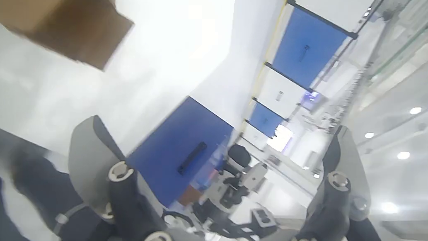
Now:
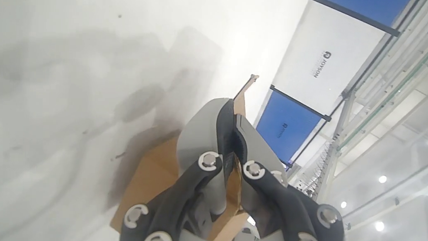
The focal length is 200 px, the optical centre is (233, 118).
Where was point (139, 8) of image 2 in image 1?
out of view
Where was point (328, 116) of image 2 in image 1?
[355, 33]
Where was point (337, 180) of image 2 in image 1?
[362, 108]
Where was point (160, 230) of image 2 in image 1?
on the gripper
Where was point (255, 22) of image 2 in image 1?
out of view
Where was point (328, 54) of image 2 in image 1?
out of view
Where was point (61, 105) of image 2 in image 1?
out of view
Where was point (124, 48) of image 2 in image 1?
out of view
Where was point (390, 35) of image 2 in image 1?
out of view
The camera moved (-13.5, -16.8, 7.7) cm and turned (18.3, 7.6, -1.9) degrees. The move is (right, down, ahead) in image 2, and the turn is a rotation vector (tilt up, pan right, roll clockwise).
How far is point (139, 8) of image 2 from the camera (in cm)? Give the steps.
In image 1: out of view, so can't triangulate
Estimated depth ≈ 9.8 cm
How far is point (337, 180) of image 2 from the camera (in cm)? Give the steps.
In image 1: (362, 108)
Lens distortion: small
Without the rotation = (362, 108) rotated by (-18.3, -7.6, 1.9) degrees = (330, 175)
Shift in x = 330 - 337 = -7 px, too small to triangulate
Estimated depth ≈ 592.7 cm
